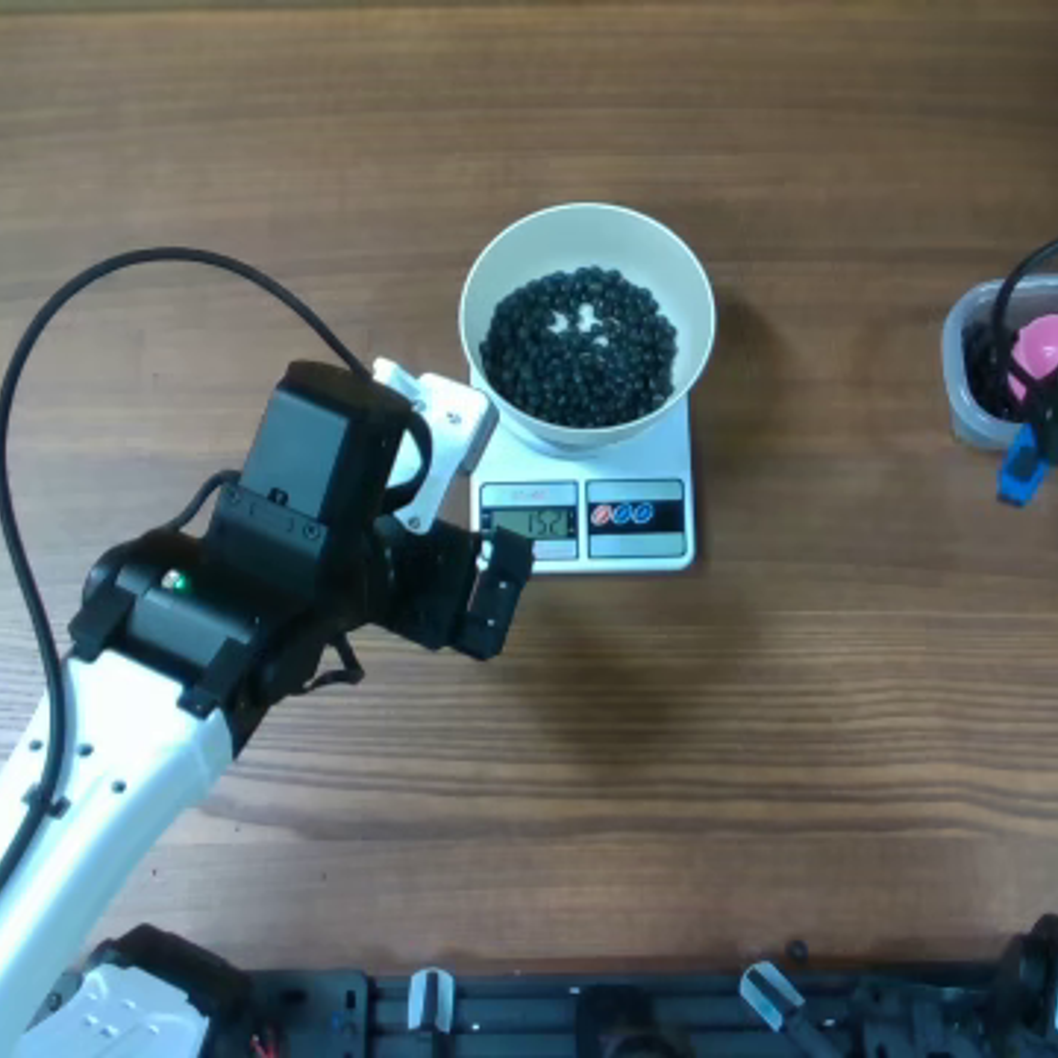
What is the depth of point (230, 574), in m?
0.521
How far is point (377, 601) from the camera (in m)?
0.632
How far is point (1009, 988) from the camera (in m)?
0.713
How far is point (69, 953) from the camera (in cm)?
47.1
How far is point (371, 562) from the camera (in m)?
0.622
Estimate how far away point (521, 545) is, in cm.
67.8
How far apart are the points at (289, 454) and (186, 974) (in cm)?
30.6
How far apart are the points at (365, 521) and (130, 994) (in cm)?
27.1
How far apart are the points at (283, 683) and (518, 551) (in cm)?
18.3
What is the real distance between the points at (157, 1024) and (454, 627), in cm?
23.6
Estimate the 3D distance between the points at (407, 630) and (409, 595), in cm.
2.2
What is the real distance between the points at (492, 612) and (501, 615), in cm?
0.5
